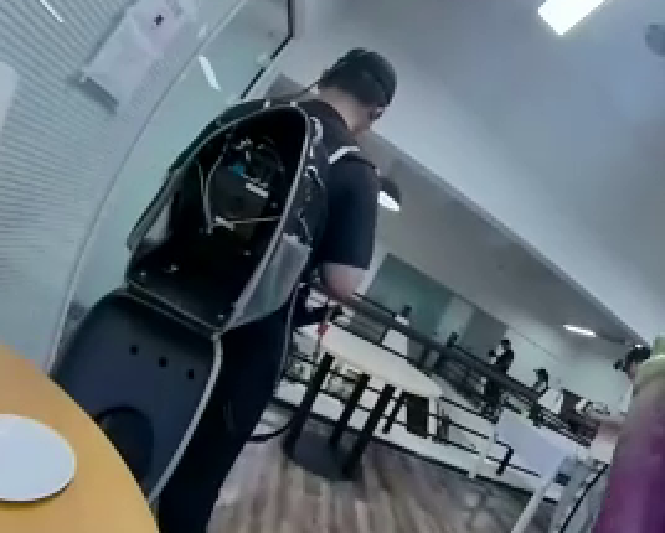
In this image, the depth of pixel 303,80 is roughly 2.93 metres.
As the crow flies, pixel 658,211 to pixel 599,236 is 0.66 metres.
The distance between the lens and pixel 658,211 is 2.68 metres.
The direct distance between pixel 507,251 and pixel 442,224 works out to 0.79 metres.
